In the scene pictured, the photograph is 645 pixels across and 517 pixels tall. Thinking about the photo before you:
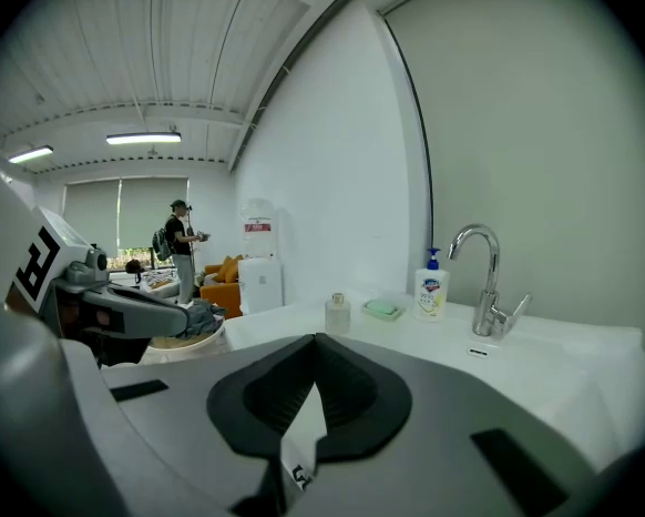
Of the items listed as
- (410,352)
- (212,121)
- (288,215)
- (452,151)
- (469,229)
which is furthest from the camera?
(212,121)

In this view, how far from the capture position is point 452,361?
0.295m

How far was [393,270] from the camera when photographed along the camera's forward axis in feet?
1.881

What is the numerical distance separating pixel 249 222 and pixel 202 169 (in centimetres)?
341.6

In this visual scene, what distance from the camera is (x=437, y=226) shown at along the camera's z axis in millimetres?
572

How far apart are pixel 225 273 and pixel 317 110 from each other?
94.16 inches

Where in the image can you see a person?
[182, 247]

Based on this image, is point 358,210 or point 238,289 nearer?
point 358,210

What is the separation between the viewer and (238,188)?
9.481 ft

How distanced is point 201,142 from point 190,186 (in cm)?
107.8

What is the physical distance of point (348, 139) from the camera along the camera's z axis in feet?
2.237

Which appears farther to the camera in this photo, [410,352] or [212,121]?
[212,121]

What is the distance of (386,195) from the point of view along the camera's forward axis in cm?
57.2

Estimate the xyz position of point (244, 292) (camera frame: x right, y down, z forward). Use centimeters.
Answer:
(-61.4, 27.1, 123.1)

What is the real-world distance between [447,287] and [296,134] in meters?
1.314

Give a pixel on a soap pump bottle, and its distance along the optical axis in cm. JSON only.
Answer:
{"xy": [430, 293], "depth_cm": 40.1}

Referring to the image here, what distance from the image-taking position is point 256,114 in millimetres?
1805

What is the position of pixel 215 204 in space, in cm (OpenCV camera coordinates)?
(-244.2, -122.3, 330.1)

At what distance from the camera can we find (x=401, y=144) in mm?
491
